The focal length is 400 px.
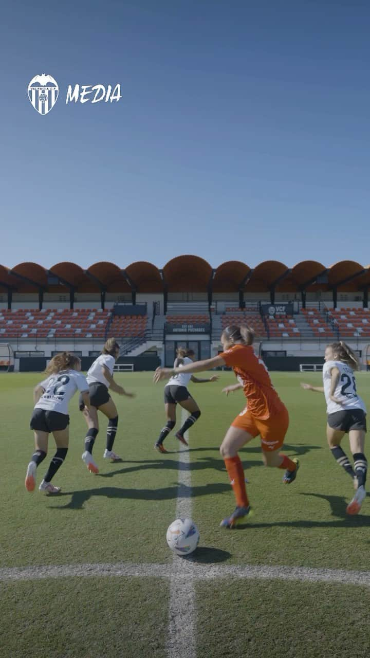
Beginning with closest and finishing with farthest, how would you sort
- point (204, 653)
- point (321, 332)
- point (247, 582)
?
point (204, 653)
point (247, 582)
point (321, 332)

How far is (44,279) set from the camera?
47.9 metres

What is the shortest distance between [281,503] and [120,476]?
226 centimetres

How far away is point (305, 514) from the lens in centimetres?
399

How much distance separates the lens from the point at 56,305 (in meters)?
51.0

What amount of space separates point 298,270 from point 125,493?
44353mm

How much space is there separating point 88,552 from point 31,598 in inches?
25.5

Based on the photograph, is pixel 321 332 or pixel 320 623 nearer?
pixel 320 623

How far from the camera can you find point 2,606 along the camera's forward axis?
249 cm

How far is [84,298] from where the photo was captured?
168 ft

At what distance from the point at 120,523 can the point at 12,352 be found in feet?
126

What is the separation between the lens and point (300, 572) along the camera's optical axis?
9.42ft

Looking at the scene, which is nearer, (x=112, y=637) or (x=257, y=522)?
(x=112, y=637)

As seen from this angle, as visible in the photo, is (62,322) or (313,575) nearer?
(313,575)

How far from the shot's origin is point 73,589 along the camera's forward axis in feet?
8.75

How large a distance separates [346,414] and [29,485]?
3.71 meters

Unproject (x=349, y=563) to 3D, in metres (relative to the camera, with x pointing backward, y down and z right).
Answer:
(-3.00, 1.78, 1.25)

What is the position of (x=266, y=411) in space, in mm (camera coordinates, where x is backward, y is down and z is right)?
(-3963, 824, 814)

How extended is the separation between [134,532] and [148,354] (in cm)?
3837

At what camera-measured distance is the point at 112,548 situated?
10.7ft

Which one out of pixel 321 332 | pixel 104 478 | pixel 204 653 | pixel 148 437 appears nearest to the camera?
pixel 204 653

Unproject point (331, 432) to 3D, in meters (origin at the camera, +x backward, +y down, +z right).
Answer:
(-4.88, 1.27, 1.80)

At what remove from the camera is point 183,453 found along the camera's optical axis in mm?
6836
